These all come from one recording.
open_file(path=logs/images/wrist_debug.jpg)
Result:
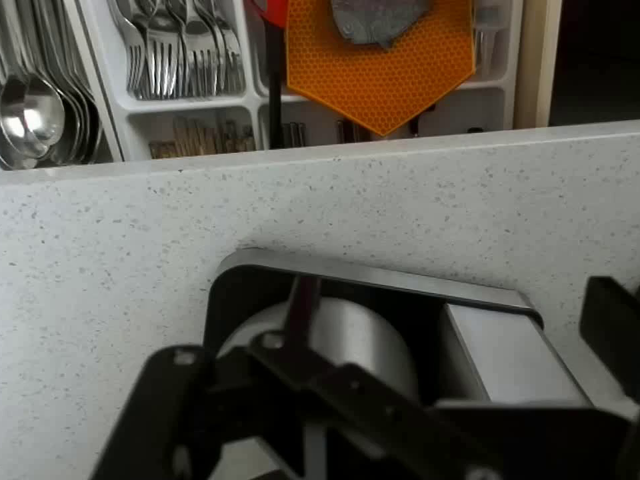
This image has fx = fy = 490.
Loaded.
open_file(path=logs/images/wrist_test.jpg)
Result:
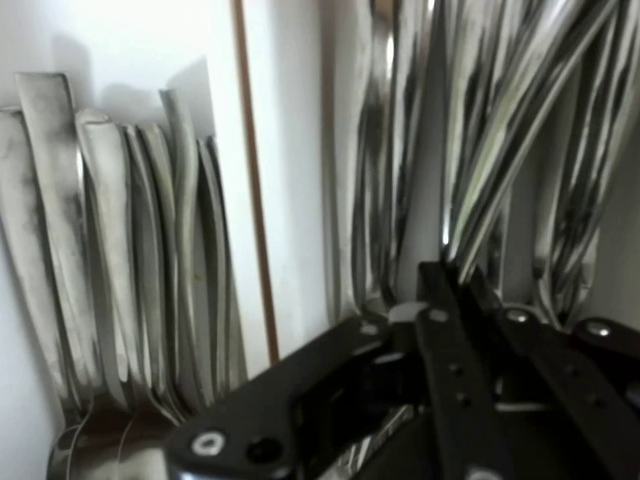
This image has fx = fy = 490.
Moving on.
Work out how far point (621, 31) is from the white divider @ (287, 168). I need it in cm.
approx 10.2 centimeters
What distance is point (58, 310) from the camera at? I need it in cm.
I'd say 20.9 centimeters.
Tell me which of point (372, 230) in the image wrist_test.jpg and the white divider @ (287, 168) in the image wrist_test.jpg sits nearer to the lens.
Pretty sure it's the white divider @ (287, 168) in the image wrist_test.jpg.
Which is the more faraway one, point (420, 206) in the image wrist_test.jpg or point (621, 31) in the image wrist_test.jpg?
Point (420, 206) in the image wrist_test.jpg is deeper.
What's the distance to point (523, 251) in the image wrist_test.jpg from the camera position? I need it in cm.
It's about 16.3 centimeters away.
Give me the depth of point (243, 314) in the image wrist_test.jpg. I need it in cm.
About 15.7 centimeters from the camera.
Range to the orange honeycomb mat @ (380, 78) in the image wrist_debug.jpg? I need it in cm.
Depth: 43.4 centimeters.
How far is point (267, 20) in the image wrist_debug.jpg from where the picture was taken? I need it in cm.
About 42.1 centimeters from the camera.
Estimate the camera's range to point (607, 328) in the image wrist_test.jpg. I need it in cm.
It's roughly 11.4 centimeters from the lens.
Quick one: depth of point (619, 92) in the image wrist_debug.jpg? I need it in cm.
Around 49.4 centimeters.
